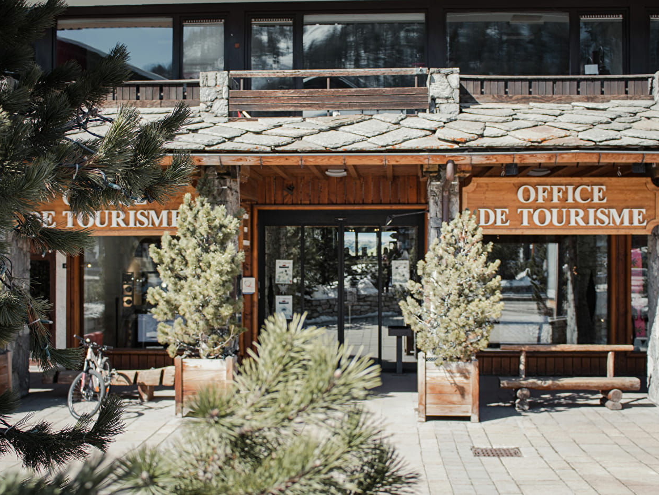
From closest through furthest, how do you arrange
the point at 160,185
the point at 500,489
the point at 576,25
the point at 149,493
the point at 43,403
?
the point at 149,493 < the point at 160,185 < the point at 500,489 < the point at 43,403 < the point at 576,25

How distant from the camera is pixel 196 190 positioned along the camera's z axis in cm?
756

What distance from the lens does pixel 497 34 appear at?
9.60 meters

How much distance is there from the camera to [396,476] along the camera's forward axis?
57.8 inches

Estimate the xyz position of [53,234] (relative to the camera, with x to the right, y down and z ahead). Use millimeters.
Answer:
(-1160, -55, 2385)

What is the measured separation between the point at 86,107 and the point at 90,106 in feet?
0.22

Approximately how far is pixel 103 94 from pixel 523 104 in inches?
294

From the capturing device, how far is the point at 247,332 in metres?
9.94

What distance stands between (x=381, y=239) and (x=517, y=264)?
7.87 ft

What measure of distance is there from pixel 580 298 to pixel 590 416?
3.01m

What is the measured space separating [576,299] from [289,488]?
31.5ft

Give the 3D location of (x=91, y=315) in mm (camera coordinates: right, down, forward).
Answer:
(-4224, 1207, 10069)

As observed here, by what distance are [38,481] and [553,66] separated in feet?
33.3

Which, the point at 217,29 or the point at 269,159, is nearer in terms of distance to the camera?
the point at 269,159

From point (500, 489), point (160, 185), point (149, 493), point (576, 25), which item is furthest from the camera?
point (576, 25)

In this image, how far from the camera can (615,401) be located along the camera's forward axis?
24.5 ft

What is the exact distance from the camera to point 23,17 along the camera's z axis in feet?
7.39

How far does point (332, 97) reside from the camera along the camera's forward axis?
27.3 feet

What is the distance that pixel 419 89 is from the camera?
836cm

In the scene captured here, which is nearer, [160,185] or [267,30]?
[160,185]

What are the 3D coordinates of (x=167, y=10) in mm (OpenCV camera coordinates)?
(-2801, -4100, 9791)

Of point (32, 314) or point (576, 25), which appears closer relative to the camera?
point (32, 314)

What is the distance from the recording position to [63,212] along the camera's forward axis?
26.6ft
